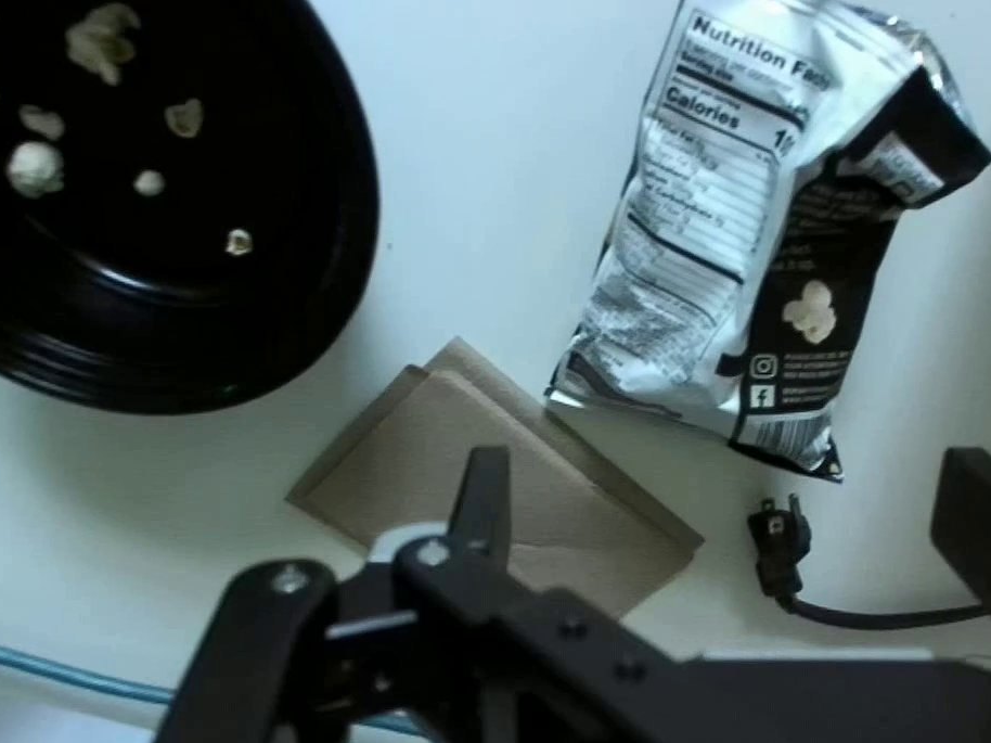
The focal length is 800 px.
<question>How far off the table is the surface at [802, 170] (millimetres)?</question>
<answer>59 millimeters</answer>
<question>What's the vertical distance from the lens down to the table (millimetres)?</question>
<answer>293 millimeters</answer>
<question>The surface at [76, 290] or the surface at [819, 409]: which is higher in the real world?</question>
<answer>the surface at [819, 409]</answer>
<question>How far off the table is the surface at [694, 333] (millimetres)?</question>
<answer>56 millimeters</answer>
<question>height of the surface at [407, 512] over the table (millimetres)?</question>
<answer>0 millimeters</answer>
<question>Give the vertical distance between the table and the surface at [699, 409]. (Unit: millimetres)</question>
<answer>53 millimeters</answer>
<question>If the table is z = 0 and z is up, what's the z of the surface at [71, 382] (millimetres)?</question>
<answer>51 millimeters</answer>
